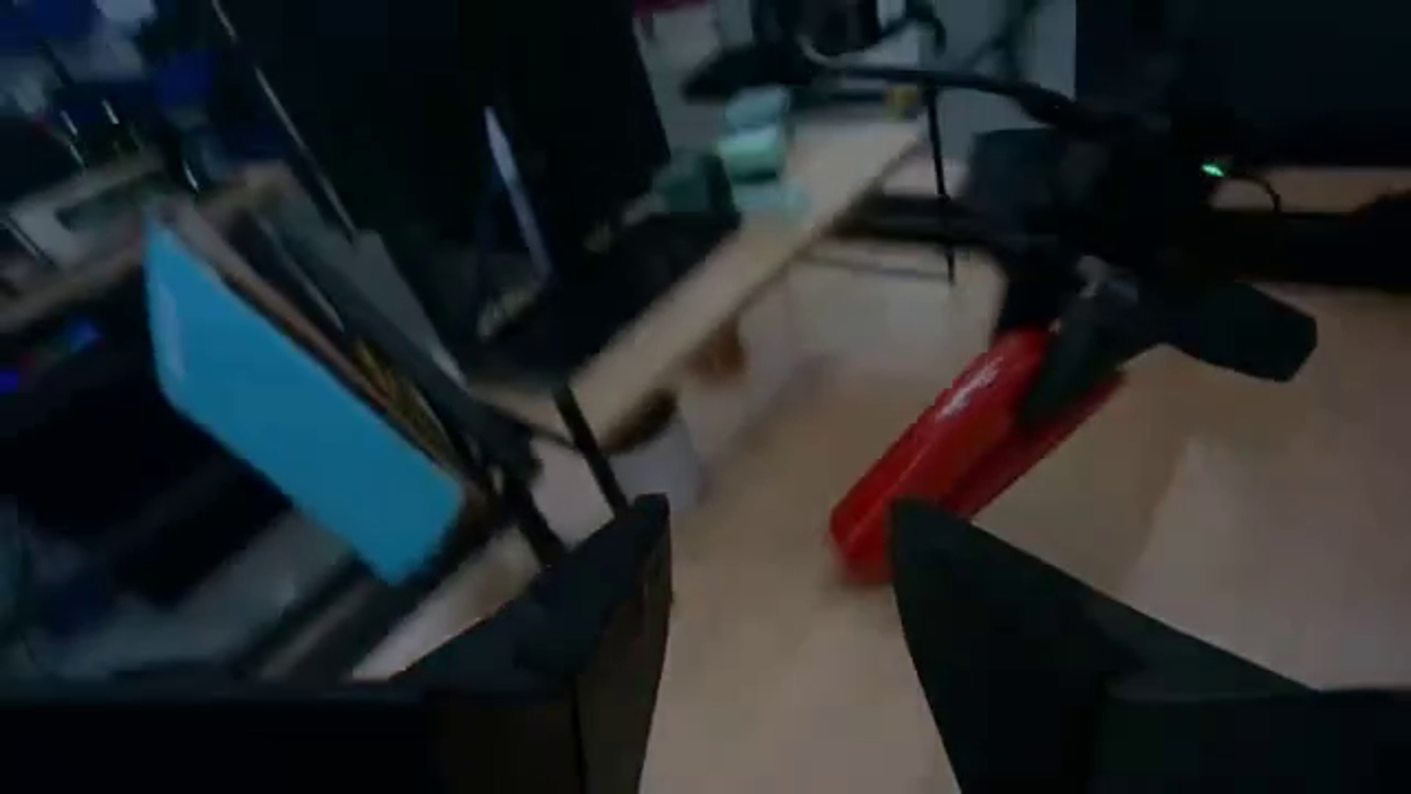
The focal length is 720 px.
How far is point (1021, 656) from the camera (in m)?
0.07
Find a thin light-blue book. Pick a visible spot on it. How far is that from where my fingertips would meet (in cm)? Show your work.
Where the fingertips would meet: at (776, 528), depth ≈ 11.0 cm
Thin light-blue book: at (248, 384), depth ≈ 43.2 cm
Forward = object depth − fingertip depth = 43.2 − 11.0 = 32.2 cm
Right of the fingertips ≈ -29.2 cm
Down from the fingertips ≈ -3.1 cm
Total distance = √(forward² + right² + down²) = √(32.2² + (-29.2)² + (-3.1)²) = 43.6 cm
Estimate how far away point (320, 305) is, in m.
0.39
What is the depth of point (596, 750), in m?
0.07
